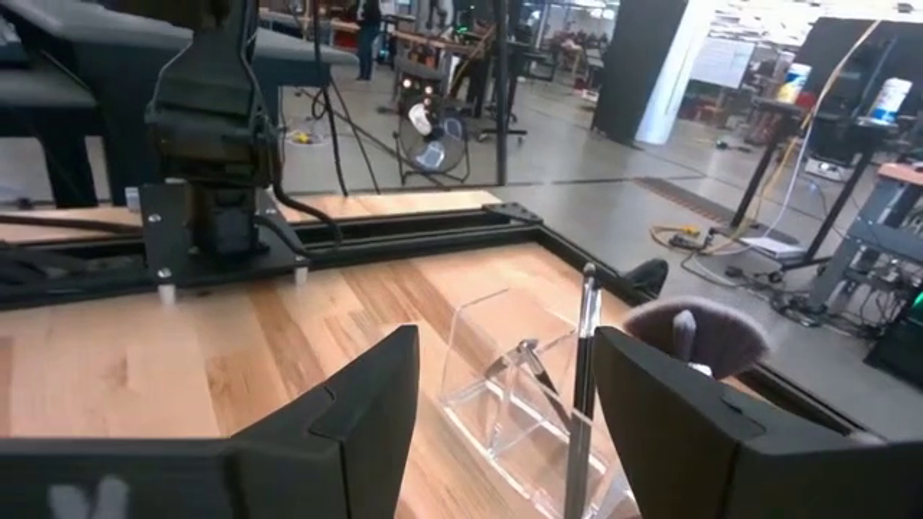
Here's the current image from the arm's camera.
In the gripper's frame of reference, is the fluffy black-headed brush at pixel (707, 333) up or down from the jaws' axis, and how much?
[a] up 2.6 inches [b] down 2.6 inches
b
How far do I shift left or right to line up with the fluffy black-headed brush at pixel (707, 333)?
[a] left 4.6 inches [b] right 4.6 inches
b
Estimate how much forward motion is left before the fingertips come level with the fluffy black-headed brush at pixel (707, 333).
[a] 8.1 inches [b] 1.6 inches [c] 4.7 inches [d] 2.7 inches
c
